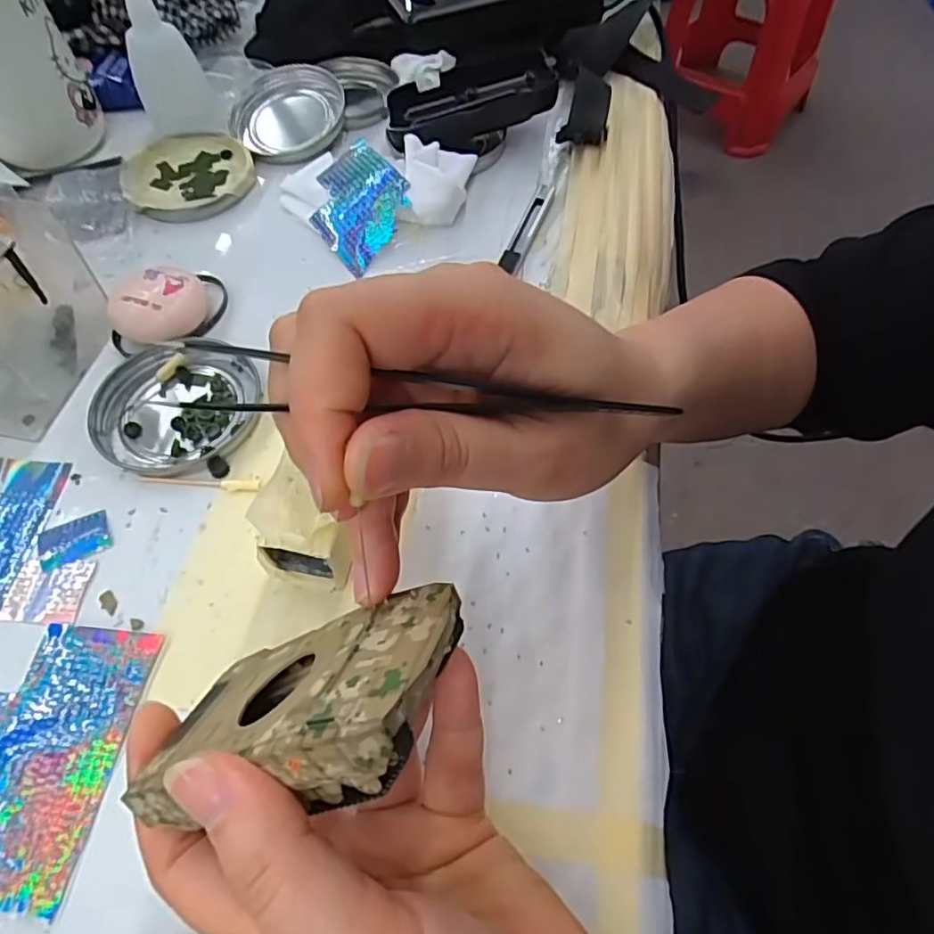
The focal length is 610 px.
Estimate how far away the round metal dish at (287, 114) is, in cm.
41.6
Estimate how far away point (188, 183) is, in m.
0.390
